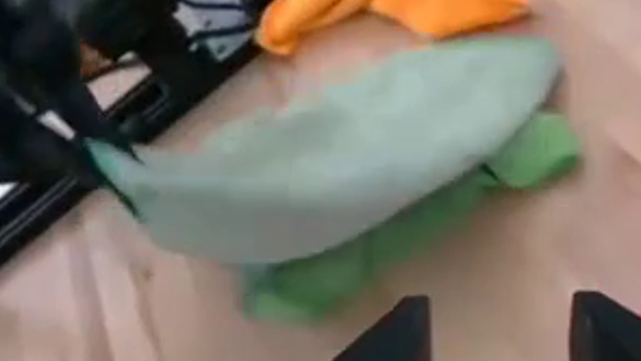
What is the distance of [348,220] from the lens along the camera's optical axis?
48.2 cm

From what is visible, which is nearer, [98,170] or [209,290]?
[98,170]

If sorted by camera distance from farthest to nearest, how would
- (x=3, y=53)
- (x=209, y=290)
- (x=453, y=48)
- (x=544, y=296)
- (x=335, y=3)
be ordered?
(x=335, y=3) → (x=209, y=290) → (x=453, y=48) → (x=544, y=296) → (x=3, y=53)

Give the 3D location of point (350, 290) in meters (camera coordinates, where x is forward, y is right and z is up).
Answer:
(0.513, 0.023, -0.080)

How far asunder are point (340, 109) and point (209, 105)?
21.4cm

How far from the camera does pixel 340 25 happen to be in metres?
0.683

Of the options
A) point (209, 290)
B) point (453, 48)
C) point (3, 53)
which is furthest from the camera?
point (209, 290)

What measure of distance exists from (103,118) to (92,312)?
376 mm

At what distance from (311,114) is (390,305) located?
0.559 feet

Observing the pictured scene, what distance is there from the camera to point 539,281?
0.432 meters

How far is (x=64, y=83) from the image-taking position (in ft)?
1.074

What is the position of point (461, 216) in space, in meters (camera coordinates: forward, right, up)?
(0.493, 0.101, -0.026)

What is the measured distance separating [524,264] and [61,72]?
29.0cm

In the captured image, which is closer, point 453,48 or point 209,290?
point 453,48

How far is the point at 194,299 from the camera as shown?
60.1 cm

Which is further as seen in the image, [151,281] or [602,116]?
[151,281]

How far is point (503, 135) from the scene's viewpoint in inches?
18.61

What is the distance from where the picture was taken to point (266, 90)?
27.36 inches

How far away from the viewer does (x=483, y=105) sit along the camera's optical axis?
492 millimetres

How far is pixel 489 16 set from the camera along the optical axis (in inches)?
21.84

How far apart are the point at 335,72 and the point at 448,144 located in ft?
0.634

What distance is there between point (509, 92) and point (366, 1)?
0.681ft

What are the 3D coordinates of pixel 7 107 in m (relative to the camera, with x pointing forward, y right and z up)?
(0.321, -0.131, 0.031)
